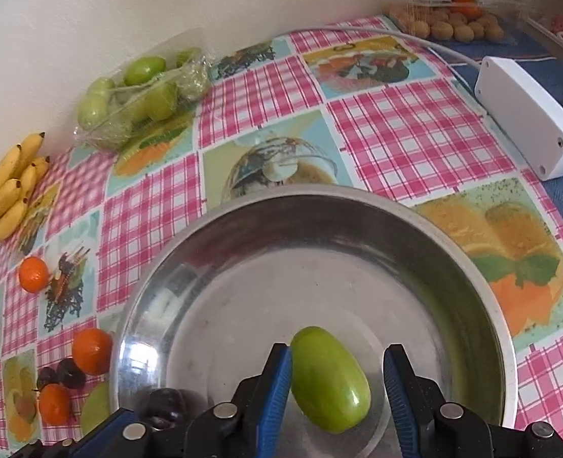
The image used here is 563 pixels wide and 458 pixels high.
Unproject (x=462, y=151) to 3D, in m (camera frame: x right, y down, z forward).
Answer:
(0.136, -0.065, 0.207)

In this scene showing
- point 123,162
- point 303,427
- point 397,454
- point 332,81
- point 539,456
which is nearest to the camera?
point 539,456

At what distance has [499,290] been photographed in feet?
0.49

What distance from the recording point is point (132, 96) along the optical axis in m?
0.31

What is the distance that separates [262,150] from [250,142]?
1.8 centimetres

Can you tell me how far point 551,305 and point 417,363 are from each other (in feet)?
0.32

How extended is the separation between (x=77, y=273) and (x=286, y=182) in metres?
0.23

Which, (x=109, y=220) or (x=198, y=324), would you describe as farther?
(x=109, y=220)

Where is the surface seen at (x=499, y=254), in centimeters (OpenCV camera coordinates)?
(13.6, 1.3, 16.2)

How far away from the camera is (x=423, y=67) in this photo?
0.26 m

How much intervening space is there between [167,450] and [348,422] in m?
0.09

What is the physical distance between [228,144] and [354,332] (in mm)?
196

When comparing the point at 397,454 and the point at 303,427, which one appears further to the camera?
the point at 303,427

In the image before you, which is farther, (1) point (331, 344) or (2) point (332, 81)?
(2) point (332, 81)

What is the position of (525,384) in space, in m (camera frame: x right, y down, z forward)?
(0.135, 0.085, 0.119)

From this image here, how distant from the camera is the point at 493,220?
174 mm

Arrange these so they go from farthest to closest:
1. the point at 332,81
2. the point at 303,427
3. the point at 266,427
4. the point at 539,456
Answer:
the point at 332,81
the point at 303,427
the point at 266,427
the point at 539,456

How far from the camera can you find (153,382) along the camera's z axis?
7.10 inches

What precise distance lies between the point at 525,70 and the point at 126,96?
1.501ft

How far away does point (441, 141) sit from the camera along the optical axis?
21.6cm

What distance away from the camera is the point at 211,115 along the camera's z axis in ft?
1.02

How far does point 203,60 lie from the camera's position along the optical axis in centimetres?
30.5

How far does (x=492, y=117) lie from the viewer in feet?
0.71
